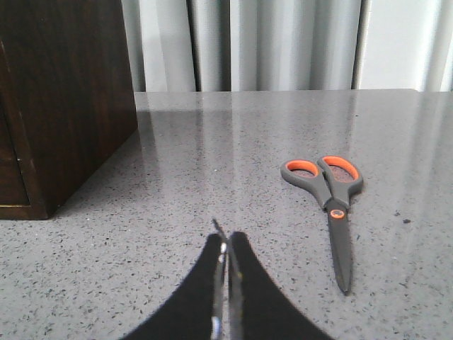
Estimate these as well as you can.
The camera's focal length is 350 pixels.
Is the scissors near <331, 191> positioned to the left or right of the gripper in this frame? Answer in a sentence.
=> To center on the scissors near <331, 191>, the arm must translate right.
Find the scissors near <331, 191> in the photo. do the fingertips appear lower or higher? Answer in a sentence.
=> The fingertips are lower in the photo.
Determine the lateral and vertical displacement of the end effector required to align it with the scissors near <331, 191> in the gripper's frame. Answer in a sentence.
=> To line the gripper up with the scissors near <331, 191> in its own frame, it should move 9.6 centimeters to the right and 6.6 centimeters down.
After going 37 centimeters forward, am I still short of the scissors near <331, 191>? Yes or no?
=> no
